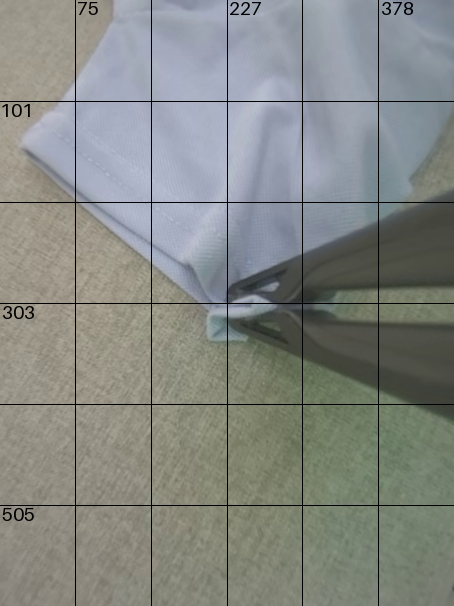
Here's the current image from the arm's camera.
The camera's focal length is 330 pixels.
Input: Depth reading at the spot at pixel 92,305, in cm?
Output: 10.5 cm.
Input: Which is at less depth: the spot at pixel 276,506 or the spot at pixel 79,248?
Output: The spot at pixel 276,506.
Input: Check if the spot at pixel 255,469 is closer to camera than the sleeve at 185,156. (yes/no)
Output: Yes.
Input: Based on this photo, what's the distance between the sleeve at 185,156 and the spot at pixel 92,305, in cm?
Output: 6.2 cm.
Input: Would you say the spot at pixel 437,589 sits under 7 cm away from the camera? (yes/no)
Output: No.
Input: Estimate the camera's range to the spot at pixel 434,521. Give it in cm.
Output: 9.5 cm.
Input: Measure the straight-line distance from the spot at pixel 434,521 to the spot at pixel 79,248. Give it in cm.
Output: 14.3 cm.
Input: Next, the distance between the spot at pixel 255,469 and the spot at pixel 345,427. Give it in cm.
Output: 3.0 cm.
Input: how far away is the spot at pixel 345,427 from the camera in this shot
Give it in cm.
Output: 9.7 cm.
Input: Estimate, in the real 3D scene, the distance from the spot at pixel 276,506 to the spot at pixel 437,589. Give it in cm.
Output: 5.8 cm.
